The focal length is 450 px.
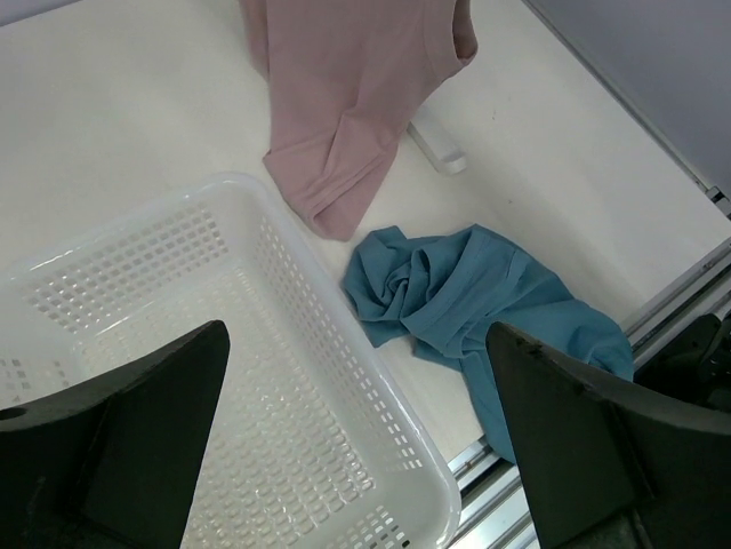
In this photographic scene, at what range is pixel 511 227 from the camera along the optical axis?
523 millimetres

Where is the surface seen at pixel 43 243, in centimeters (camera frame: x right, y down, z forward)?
(-33.0, -3.6, 45.0)

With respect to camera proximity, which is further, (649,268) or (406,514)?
(649,268)

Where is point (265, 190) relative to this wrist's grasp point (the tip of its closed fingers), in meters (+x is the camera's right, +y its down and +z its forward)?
(-0.086, -0.096, 0.237)

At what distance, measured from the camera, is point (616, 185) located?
562 millimetres

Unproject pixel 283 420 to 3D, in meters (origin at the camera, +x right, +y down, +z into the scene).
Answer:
(-0.079, 0.134, 0.420)

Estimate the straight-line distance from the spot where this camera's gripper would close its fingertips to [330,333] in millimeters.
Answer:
229

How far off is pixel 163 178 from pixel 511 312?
0.399 meters

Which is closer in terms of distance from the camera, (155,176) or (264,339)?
(264,339)

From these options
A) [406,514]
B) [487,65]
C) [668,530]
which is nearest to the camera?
[668,530]

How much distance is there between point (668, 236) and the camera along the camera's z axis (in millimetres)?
547

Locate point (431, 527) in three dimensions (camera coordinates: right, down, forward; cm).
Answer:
(4.6, 18.1, 32.1)

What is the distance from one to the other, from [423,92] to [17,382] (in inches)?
17.16

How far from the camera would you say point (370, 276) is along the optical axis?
45.4cm

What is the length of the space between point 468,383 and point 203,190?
31.4 cm

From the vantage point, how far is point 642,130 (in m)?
0.600

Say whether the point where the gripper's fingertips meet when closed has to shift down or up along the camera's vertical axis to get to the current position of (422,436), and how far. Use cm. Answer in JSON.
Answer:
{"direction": "down", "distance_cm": 9.7}

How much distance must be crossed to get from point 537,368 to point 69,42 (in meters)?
0.662

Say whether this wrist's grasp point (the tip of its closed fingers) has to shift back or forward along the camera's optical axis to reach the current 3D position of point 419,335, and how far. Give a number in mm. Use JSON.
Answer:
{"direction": "forward", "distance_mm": 275}

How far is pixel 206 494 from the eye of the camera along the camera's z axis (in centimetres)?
39.1

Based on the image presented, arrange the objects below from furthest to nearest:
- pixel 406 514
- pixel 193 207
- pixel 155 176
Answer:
pixel 155 176, pixel 193 207, pixel 406 514

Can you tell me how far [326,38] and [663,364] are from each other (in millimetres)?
503

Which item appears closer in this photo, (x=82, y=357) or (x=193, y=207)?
(x=193, y=207)

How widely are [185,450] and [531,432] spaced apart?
0.294 ft

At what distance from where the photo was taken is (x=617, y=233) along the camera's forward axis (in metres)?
0.539

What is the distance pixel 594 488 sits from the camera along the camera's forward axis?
0.277 feet

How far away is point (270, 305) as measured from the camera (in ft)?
1.495
